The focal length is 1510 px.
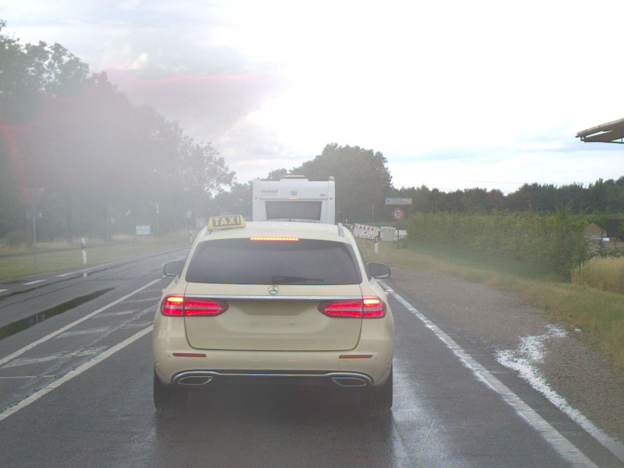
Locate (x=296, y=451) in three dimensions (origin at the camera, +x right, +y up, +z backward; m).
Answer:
(-0.11, -1.50, -10.49)

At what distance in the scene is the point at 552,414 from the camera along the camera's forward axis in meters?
11.7

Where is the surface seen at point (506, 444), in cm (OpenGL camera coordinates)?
(131, -141, -1017)

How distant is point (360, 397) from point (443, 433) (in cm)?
63

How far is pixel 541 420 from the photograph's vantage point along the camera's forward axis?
1122 cm

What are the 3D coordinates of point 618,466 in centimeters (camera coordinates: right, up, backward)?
(187, -141, -921)

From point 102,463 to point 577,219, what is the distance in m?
35.5

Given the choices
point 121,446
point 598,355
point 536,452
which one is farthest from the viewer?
point 598,355

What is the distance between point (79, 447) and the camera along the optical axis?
997 centimetres

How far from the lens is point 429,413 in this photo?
11.5m

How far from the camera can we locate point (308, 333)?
34.9ft

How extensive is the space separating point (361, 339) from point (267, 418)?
34.1 inches

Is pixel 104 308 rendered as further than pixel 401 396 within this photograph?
Yes

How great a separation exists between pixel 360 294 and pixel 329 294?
223 mm

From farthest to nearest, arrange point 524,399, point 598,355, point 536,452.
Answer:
point 598,355, point 524,399, point 536,452

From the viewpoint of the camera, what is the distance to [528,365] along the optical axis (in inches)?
630

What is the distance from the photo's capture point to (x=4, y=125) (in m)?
70.0

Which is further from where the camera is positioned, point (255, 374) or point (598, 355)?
point (598, 355)

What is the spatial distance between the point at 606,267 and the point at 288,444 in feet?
91.0

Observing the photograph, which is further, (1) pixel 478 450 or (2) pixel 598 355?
(2) pixel 598 355

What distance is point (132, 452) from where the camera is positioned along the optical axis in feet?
33.7

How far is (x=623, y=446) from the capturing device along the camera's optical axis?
10053 millimetres

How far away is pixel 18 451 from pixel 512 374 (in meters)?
6.15
